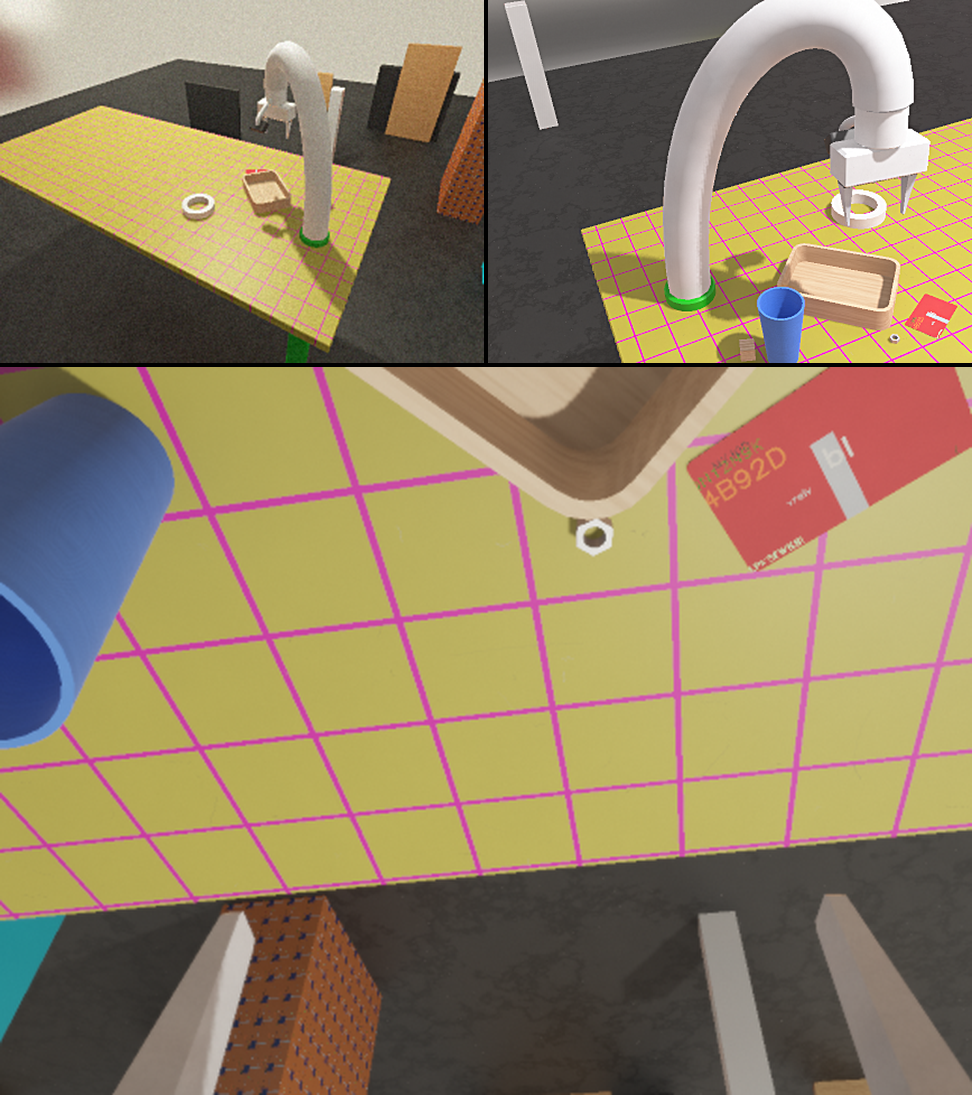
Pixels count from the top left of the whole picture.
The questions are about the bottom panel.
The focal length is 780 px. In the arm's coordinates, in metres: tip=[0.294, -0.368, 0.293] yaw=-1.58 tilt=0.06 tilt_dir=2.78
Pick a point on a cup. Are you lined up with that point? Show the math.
Cup: at (49, 551)
Where the gripper would land: (535, 404)
Gap right in the picture ≈ -0.123 m
Gap up in the picture ≈ -0.003 m
Picture right, in the arm's axes = (cos(yaw), sin(yaw)) = (cos(-1.58), sin(-1.58)) = (-0.009, -1.000)
Picture up, in the arm's axes = (-sin(yaw), cos(yaw)) = (1.000, -0.009)
Move = gap right × picture right + gap up × picture up = -0.123 × (-0.009, -1.000) + (-0.003) × (1.000, -0.009) = (-0.002, 0.123) m
Target = tip + move = (0.294, -0.368) + (-0.002, 0.123) = (0.292, -0.245) m
Distance to move = √((-0.002)² + 0.123²) = 0.123 m
Lined up (within 0.02 m)? 0.123 ≥ 0.02, so no
